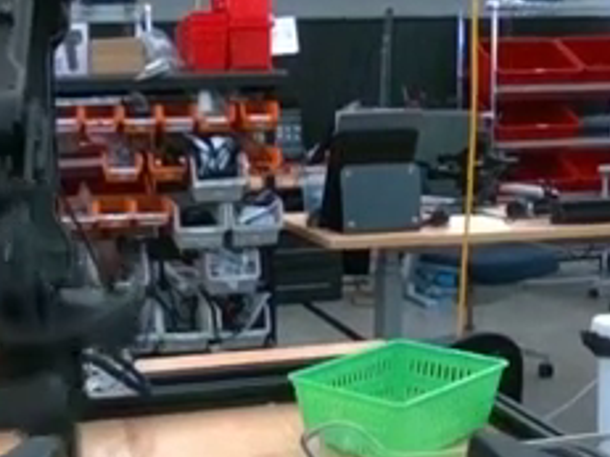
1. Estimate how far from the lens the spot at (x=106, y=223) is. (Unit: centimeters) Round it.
It's roughly 229 centimeters from the lens.
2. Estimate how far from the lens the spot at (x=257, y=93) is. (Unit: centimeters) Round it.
It's roughly 240 centimeters from the lens.
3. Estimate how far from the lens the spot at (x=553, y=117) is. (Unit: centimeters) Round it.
It's roughly 514 centimeters from the lens.
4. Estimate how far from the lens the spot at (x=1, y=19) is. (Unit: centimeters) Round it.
It's roughly 59 centimeters from the lens.
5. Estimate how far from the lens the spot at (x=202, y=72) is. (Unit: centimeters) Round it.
It's roughly 230 centimeters from the lens.
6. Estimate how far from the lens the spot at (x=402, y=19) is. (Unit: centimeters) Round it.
It's roughly 542 centimeters from the lens.
